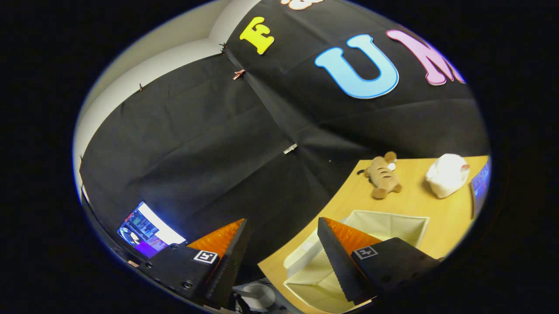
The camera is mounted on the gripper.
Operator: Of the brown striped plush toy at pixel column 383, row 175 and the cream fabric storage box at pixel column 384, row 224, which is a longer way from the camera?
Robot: the brown striped plush toy
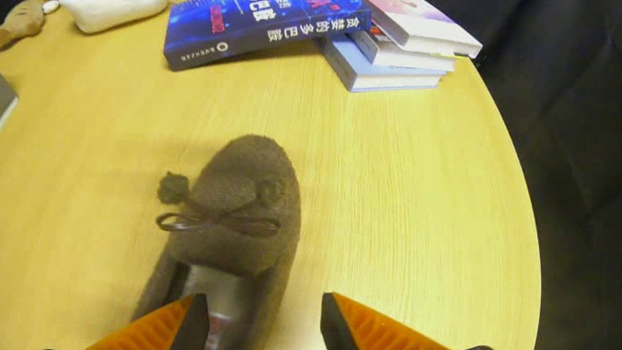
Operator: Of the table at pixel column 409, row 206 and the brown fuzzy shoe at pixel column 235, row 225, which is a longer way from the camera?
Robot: the table
